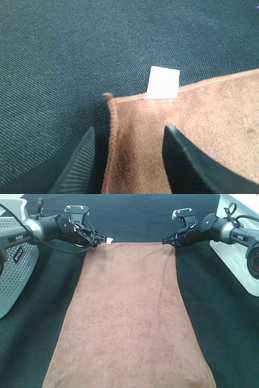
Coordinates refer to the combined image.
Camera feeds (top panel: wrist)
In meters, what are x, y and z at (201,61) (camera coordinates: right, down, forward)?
(0.073, -0.027, 0.202)

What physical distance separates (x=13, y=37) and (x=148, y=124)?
0.518ft

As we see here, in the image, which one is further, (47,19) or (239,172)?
(47,19)

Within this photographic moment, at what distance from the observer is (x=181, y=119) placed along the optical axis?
0.169 metres

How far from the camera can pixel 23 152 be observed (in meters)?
0.147

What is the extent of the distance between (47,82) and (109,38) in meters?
0.076

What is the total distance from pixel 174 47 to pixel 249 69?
77mm

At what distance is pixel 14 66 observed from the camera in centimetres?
18.3

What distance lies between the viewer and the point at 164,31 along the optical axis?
220mm

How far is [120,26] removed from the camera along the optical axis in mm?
218

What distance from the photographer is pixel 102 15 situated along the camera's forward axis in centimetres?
22.4

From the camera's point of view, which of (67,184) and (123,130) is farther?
(123,130)

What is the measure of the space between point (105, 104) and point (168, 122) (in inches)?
2.16

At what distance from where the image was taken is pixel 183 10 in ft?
0.784

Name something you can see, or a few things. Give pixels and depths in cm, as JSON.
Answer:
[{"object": "tag", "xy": [162, 82], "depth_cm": 18.5}]

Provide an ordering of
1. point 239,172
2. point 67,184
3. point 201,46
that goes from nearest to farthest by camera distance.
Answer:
point 67,184 → point 239,172 → point 201,46

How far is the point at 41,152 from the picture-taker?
148 millimetres

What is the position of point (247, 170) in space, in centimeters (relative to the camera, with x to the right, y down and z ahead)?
(9.0, 6.2, 15.3)
